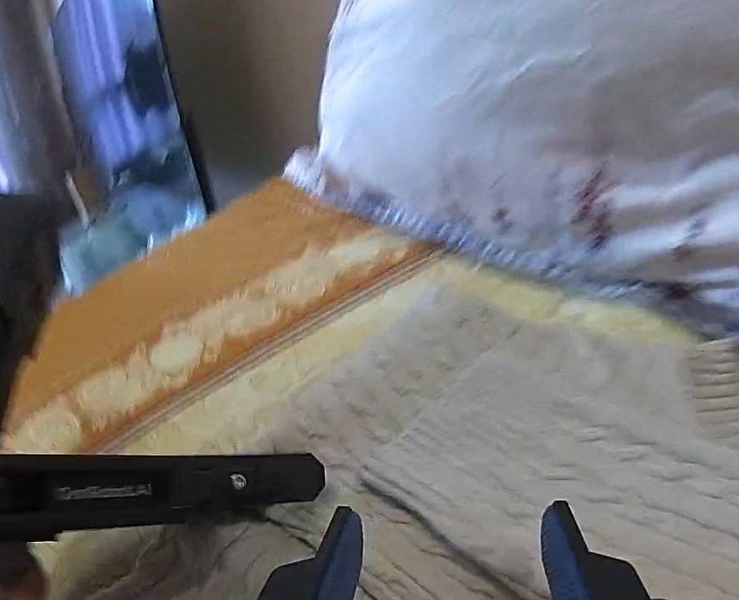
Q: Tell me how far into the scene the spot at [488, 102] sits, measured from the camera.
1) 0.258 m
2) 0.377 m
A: 1
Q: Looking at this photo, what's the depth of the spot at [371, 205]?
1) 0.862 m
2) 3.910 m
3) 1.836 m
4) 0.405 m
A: 4
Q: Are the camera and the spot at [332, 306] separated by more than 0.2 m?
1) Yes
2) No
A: 1
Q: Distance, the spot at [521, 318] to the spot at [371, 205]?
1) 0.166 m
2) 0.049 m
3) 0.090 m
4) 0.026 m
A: 1
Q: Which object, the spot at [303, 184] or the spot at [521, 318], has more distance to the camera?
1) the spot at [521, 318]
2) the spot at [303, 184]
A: 2
